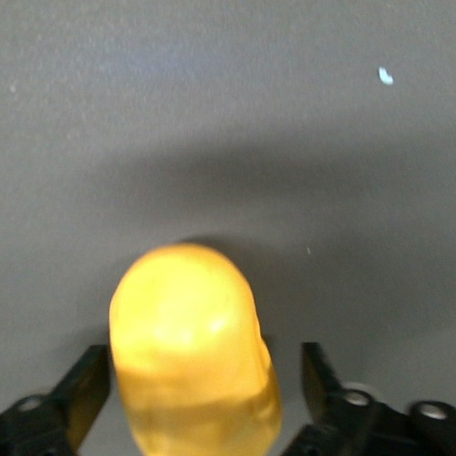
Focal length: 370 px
**the potato at <194, 347> relative to the jaws, all three axes please
Answer in a sentence.**
From the current fingertip position, the potato at <194, 347> is reached by moving 0.0 centimeters left, 3.3 centimeters up and 5.4 centimeters back.

